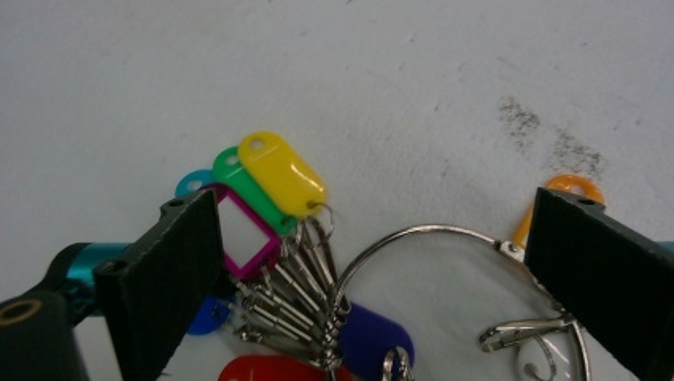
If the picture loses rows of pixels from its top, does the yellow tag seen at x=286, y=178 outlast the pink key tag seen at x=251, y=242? no
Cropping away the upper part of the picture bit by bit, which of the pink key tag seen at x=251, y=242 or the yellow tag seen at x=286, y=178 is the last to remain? the pink key tag
